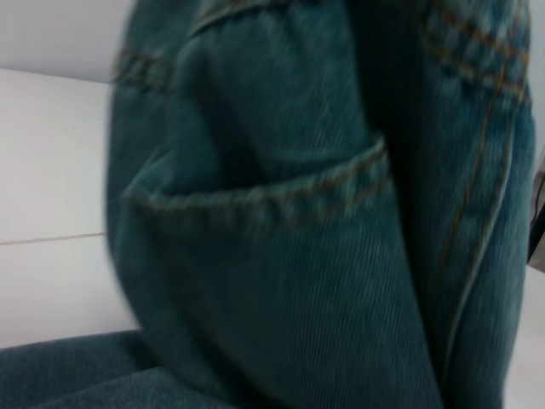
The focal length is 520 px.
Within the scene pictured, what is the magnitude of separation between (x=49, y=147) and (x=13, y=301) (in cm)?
30.0

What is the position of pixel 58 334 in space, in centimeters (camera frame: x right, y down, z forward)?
(-10.9, 6.7, 27.5)

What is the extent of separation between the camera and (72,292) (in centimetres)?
31.4

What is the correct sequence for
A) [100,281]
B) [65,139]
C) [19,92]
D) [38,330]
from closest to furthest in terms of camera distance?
[38,330] < [100,281] < [65,139] < [19,92]

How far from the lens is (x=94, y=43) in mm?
972

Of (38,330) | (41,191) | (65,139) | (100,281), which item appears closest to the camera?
(38,330)

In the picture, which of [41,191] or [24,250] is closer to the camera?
[24,250]

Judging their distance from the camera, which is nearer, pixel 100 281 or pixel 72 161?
pixel 100 281

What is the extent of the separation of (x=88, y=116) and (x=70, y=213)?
0.350 meters

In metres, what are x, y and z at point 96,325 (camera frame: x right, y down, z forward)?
(-0.094, 0.066, 0.290)

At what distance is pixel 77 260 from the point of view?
13.83 inches

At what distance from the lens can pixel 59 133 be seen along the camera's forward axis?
614 millimetres

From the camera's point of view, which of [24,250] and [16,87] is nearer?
[24,250]

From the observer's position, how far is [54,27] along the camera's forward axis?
903 millimetres

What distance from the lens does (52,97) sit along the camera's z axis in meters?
0.775

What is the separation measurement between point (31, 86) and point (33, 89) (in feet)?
0.073

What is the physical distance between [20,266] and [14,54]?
2.216 ft

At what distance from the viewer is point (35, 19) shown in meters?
0.872

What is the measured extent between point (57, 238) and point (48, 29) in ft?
2.153

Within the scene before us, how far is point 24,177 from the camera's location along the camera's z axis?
46.0 centimetres

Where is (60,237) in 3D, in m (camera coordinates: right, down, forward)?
(-0.148, 0.021, 0.376)

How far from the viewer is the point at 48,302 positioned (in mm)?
298

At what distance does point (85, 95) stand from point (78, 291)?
618 millimetres
